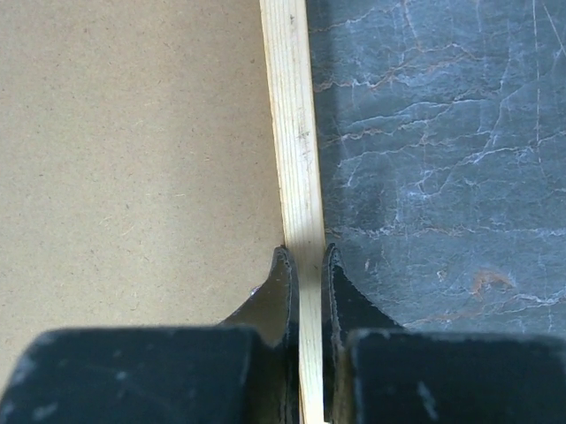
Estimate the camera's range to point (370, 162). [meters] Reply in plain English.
The distance between the lens and point (370, 162) is 0.153 metres.
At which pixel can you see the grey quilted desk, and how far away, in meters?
This photo doesn't show any grey quilted desk.
